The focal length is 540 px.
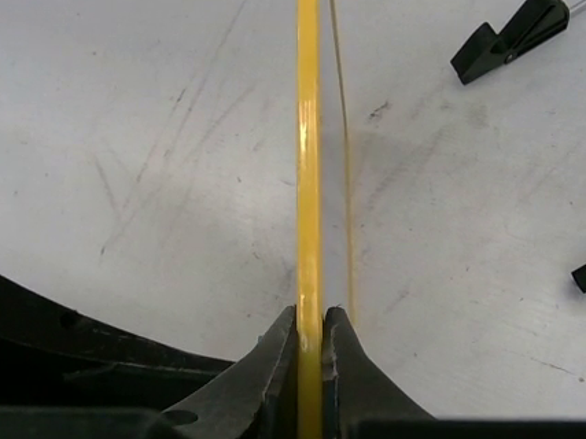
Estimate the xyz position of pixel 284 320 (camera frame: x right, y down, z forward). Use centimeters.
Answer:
(-0.2, 2.5, 13.4)

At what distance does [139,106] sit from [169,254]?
126 mm

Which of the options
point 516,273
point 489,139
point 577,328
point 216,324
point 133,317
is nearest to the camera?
point 577,328

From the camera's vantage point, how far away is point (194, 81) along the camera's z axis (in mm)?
421

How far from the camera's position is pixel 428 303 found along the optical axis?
309 mm

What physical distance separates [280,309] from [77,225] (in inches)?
7.24

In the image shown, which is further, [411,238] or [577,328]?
[411,238]

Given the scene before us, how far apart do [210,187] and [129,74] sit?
0.130 m

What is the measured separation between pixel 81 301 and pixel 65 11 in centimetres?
26.0

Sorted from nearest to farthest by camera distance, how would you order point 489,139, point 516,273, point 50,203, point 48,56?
point 516,273 < point 489,139 < point 50,203 < point 48,56

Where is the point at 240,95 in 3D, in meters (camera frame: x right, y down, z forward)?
(-0.037, -0.089, 0.401)

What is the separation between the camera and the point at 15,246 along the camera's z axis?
443mm

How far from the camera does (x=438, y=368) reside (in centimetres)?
29.7

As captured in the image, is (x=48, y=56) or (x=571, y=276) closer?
(x=571, y=276)

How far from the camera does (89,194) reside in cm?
42.9

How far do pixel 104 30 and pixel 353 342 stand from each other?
0.433 m

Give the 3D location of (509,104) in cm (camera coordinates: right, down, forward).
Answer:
(13.3, -7.0, 32.5)

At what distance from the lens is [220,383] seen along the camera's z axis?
9.3 cm

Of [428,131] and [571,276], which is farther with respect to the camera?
[428,131]

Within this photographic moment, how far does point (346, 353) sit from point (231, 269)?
0.263 metres

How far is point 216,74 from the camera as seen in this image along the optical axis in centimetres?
41.5

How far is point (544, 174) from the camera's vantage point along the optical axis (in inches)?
12.01

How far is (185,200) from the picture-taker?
1.292ft
